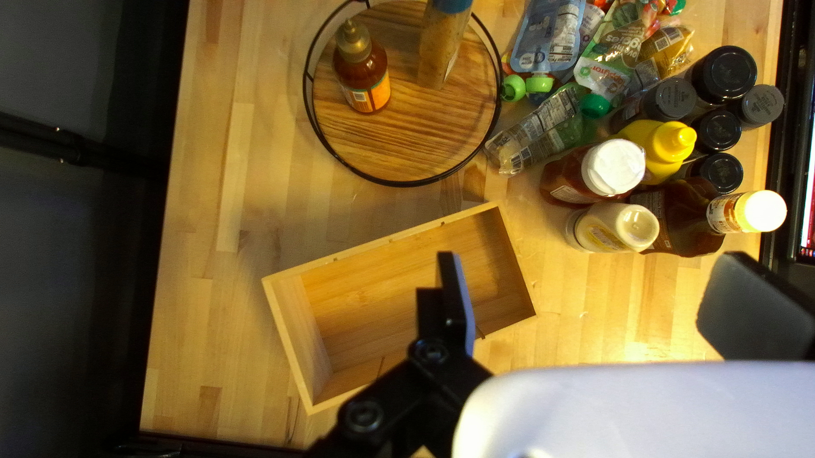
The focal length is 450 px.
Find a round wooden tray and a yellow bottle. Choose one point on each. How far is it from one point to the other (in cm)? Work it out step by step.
Round wooden tray: pixel (403, 145), depth ~ 55.1 cm
Yellow bottle: pixel (666, 139), depth ~ 43.1 cm
Difference in the image plane ~ 25.6 cm
Depth difference = 55.1 - 43.1 = 12.0 cm
Straight-line distance = sqrt(difference in the image plane**2 + depth difference**2) = sqrt(25.6**2 + 12.0**2) = 28.3 cm
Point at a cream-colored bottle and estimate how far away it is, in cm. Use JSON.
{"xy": [612, 228], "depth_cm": 44.0}
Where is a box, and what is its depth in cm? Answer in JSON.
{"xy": [344, 296], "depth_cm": 56.2}
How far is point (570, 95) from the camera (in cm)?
53.8
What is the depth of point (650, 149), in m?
0.442
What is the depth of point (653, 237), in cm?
42.9
